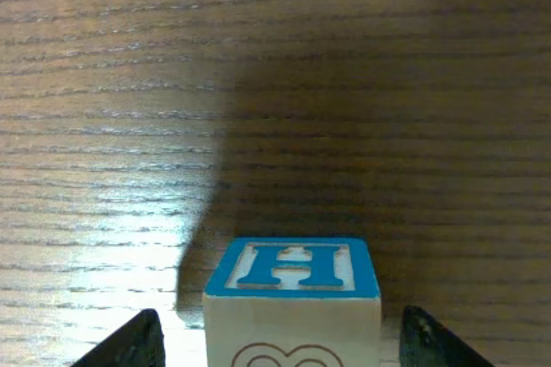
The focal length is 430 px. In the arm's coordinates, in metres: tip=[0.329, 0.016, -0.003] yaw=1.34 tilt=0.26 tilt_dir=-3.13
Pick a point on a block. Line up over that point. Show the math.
Block: at (291, 294)
Where the gripper would land: (272, 345)
Gap right in the image ≈ 0.004 m
Gap up in the image ≈ 0.021 m
Image right, in the arm's axes = (cos(yaw), sin(yaw)) = (cos(1.34), sin(1.34)) = (0.229, 0.973)
Image up, in the arm's axes = (-sin(yaw), cos(yaw)) = (-0.973, 0.229)
Move = gap right * image right + gap up * image up = 0.004 * (0.229, 0.973) + 0.021 * (-0.973, 0.229) = (-0.020, 0.009) m
New position = tip + move = (0.329, 0.016) + (-0.020, 0.009) = (0.309, 0.025) m
Distance to move = sqrt((-0.020)^2 + 0.009^2) = 0.022 m
Lined up already (within 0.02 m)? 0.022 >= 0.02, so no
